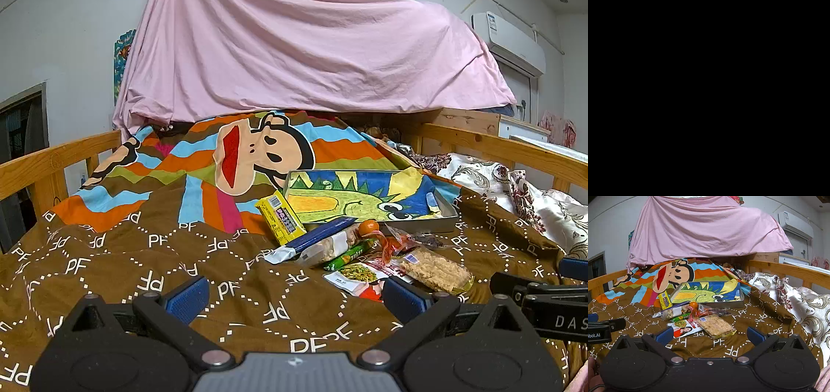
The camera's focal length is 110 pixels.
From where this photo was taken, how far away is the green stick pack at pixel x=681, y=316 (mm)? Digits only.
399

Based on this photo, what's the distance between the orange ball at pixel x=693, y=304 and the green stick pack at pixel x=681, y=316 (mm)? Digits only.
63

Tell me the distance from the camera to the floral pillow at pixel x=799, y=298. Report lengths in mm. Digits only.
297

